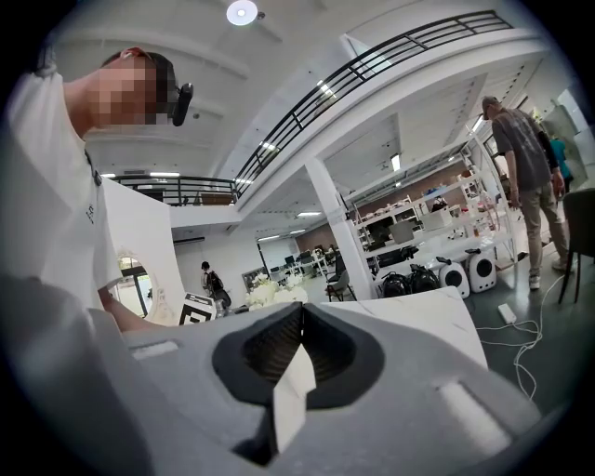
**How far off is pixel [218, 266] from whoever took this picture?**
The depth is 3.79 metres.

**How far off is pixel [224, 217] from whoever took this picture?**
The depth is 3.16 metres.

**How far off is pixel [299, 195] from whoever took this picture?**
The depth is 3.82 metres.

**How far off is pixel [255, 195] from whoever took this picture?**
The depth is 2.97 metres.

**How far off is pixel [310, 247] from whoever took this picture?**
The depth is 5.74 metres.

